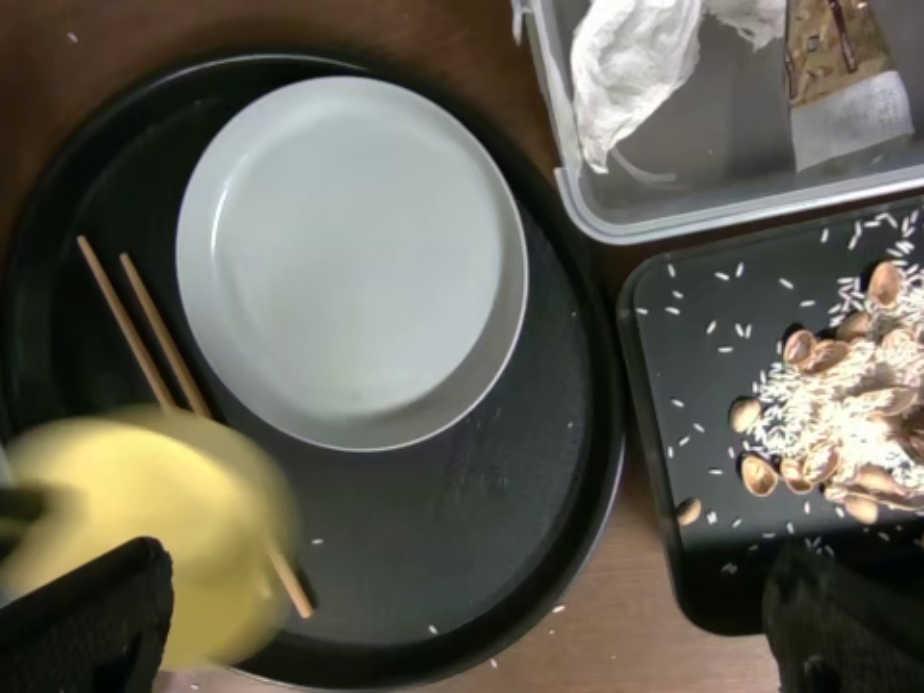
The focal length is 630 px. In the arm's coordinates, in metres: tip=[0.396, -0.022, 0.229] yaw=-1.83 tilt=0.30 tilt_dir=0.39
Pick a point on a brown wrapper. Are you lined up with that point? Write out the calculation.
Brown wrapper: pixel (846, 68)
Spot straight below the gripper: (550, 330)
Error right in the image ≈ 0.099 m
Error up in the image ≈ 0.105 m
Image right, in the arm's axes = (cos(yaw), sin(yaw)) = (cos(-1.83), sin(-1.83)) = (-0.256, -0.967)
Image up, in the arm's axes = (-sin(yaw), cos(yaw)) = (0.967, -0.256)
Move = error right * image right + error up * image up = 0.099 * (-0.256, -0.967) + 0.105 * (0.967, -0.256) = (0.076, -0.123) m
Goal = tip + move = (0.396, -0.022) + (0.076, -0.123) = (0.472, -0.145) m
Length of the move = sqrt(0.076^2 + (-0.123)^2) = 0.145 m
Lined up (within 0.02 m)? 0.145 >= 0.02, so no
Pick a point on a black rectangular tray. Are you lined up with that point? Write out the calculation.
Black rectangular tray: pixel (701, 580)
Spot straight below the gripper: (550, 330)
Error right in the image ≈ 0.083 m
Error up in the image ≈ -0.131 m
Image right, in the arm's axes = (cos(yaw), sin(yaw)) = (cos(-1.83), sin(-1.83)) = (-0.256, -0.967)
Image up, in the arm's axes = (-sin(yaw), cos(yaw)) = (0.967, -0.256)
Move = error right * image right + error up * image up = 0.083 * (-0.256, -0.967) + (-0.131) * (0.967, -0.256) = (-0.148, -0.047) m
Goal = tip + move = (0.396, -0.022) + (-0.148, -0.047) = (0.248, -0.069) m
Length of the move = sqrt((-0.148)^2 + (-0.047)^2) = 0.155 m
Lined up (within 0.02 m)? 0.155 >= 0.02, so no
